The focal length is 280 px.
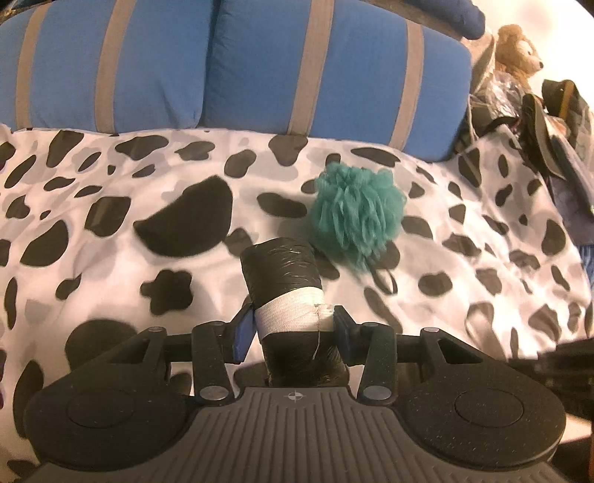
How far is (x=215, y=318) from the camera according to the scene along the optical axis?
25.7 centimetres

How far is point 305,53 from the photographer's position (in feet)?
1.364

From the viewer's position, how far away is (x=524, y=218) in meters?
0.440

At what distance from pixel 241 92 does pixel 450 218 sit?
453 mm

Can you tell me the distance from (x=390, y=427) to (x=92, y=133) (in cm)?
61.4

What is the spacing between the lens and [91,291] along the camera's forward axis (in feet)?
0.748

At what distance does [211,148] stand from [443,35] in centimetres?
59.5

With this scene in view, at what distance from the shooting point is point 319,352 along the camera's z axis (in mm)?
124

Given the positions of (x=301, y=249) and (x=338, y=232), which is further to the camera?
(x=338, y=232)

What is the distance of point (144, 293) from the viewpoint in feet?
0.845

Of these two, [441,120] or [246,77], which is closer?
[246,77]

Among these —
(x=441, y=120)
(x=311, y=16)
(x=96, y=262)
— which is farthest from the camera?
(x=441, y=120)

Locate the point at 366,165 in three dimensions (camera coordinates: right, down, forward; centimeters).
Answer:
(13.3, -15.5, 49.1)

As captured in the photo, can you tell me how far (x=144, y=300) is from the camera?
0.829ft

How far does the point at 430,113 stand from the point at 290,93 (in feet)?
1.032

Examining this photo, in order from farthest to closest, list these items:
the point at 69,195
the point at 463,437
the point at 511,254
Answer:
the point at 511,254 > the point at 69,195 > the point at 463,437

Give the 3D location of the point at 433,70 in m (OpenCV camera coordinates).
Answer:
(0.301, -0.389, 0.456)

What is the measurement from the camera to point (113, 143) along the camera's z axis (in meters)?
0.418

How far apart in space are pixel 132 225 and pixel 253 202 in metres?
0.171

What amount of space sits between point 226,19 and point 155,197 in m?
0.357

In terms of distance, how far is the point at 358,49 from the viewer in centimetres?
42.2

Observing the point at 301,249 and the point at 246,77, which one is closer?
the point at 301,249

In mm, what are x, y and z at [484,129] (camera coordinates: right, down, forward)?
(464, -291, 514)
